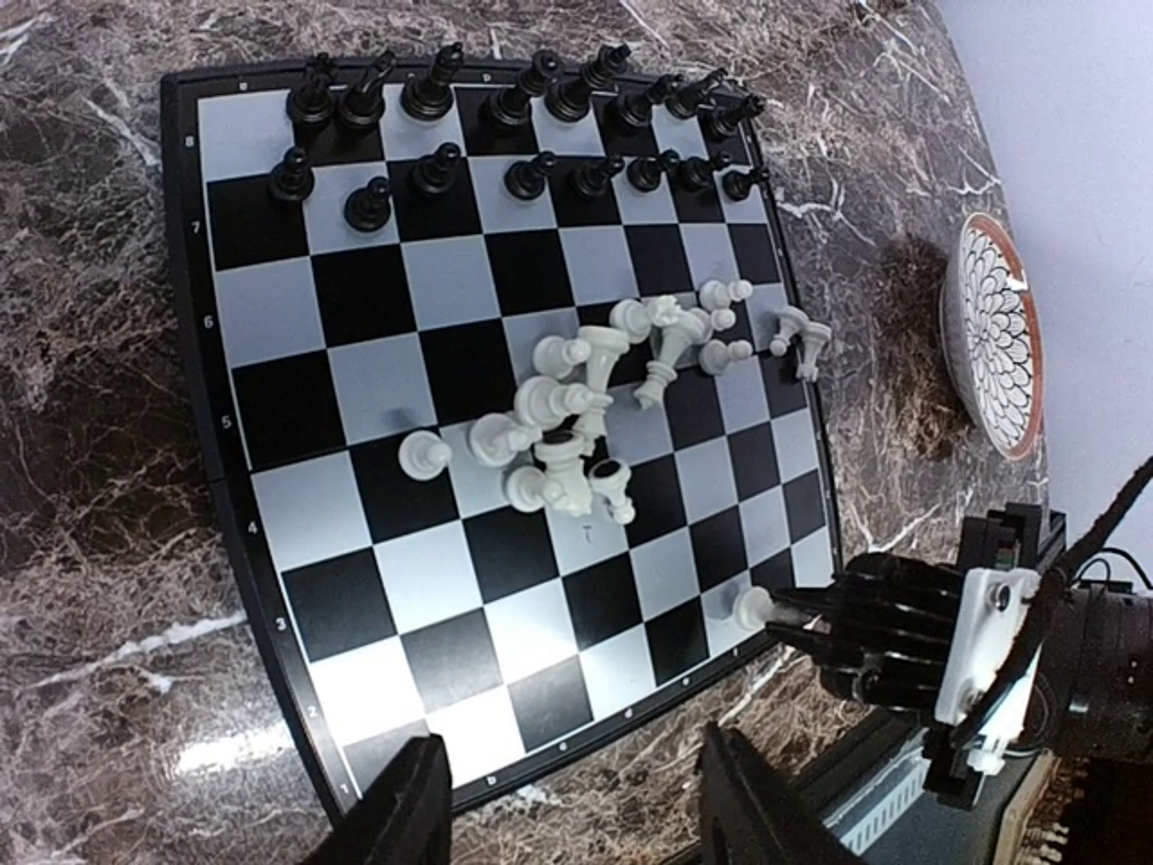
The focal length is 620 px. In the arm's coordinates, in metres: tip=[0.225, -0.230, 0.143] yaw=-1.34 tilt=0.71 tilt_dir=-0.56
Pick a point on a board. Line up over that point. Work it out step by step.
Board: pixel (418, 608)
Where the gripper would land: (388, 621)
Error right in the picture ≈ 0.011 m
Error up in the picture ≈ 0.004 m
Picture right, in the arm's axes = (cos(yaw), sin(yaw)) = (cos(-1.34), sin(-1.34)) = (0.229, -0.973)
Picture up, in the arm's axes = (-sin(yaw), cos(yaw)) = (0.973, 0.229)
Move = error right × picture right + error up × picture up = 0.011 × (0.229, -0.973) + 0.004 × (0.973, 0.229) = (0.006, -0.010) m
Target = tip + move = (0.225, -0.230) + (0.006, -0.010) = (0.231, -0.240) m
Distance to move = √(0.006² + (-0.010)²) = 0.012 m
Lined up to begin with (within 0.02 m)? 0.012 < 0.02, so yes
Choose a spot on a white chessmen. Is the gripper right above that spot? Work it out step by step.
White chessmen: pixel (426, 455)
Where the gripper would land: (388, 621)
Error right in the picture ≈ 0.009 m
Error up in the picture ≈ 0.054 m
Picture right, in the arm's axes = (cos(yaw), sin(yaw)) = (cos(-1.34), sin(-1.34)) = (0.229, -0.973)
Picture up, in the arm's axes = (-sin(yaw), cos(yaw)) = (0.973, 0.229)
Move = error right × picture right + error up × picture up = 0.009 × (0.229, -0.973) + 0.054 × (0.973, 0.229) = (0.055, 0.004) m
Target = tip + move = (0.225, -0.230) + (0.055, 0.004) = (0.280, -0.226) m
Distance to move = √(0.055² + 0.004²) = 0.055 m
Lined up (within 0.02 m)? 0.055 ≥ 0.02, so no
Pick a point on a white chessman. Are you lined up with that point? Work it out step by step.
White chessman: pixel (559, 355)
Where the gripper would land: (388, 621)
Error right in the picture ≈ 0.060 m
Error up in the picture ≈ 0.090 m
Picture right, in the arm's axes = (cos(yaw), sin(yaw)) = (cos(-1.34), sin(-1.34)) = (0.229, -0.973)
Picture up, in the arm's axes = (-sin(yaw), cos(yaw)) = (0.973, 0.229)
Move = error right × picture right + error up × picture up = 0.060 × (0.229, -0.973) + 0.090 × (0.973, 0.229) = (0.101, -0.038) m
Target = tip + move = (0.225, -0.230) + (0.101, -0.038) = (0.326, -0.268) m
Distance to move = √(0.101² + (-0.038)²) = 0.108 m
Lined up (within 0.02 m)? 0.108 ≥ 0.02, so no
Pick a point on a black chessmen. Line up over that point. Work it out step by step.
Black chessmen: pixel (426, 98)
Where the gripper would land: (388, 621)
Error right in the picture ≈ 0.007 m
Error up in the picture ≈ 0.181 m
Picture right, in the arm's axes = (cos(yaw), sin(yaw)) = (cos(-1.34), sin(-1.34)) = (0.229, -0.973)
Picture up, in the arm's axes = (-sin(yaw), cos(yaw)) = (0.973, 0.229)
Move = error right × picture right + error up × picture up = 0.007 × (0.229, -0.973) + 0.181 × (0.973, 0.229) = (0.178, 0.035) m
Target = tip + move = (0.225, -0.230) + (0.178, 0.035) = (0.403, -0.195) m
Distance to move = √(0.178² + 0.035²) = 0.181 m
Lined up to begin with (within 0.02 m)? 0.181 ≥ 0.02, so no
